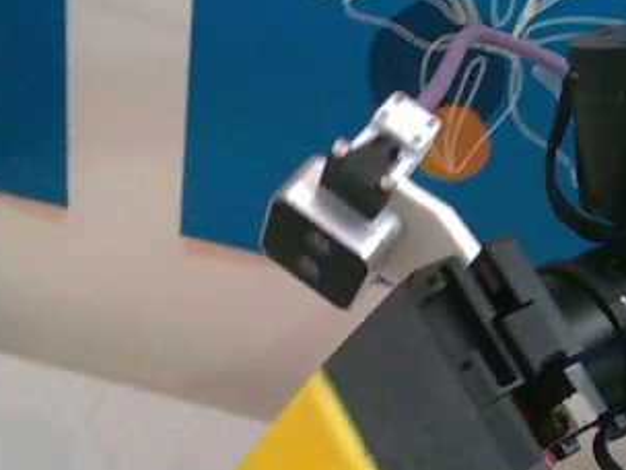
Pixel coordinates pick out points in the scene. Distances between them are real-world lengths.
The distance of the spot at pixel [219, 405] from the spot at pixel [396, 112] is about 23.0 inches.
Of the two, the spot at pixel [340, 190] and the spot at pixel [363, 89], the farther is the spot at pixel [363, 89].
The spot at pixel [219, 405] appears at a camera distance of 31.8 inches.
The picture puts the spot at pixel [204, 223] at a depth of 29.6 inches.
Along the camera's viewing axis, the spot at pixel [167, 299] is 31.0 inches out.
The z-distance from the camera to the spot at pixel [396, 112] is 10.8 inches.
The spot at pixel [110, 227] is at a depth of 30.9 inches.
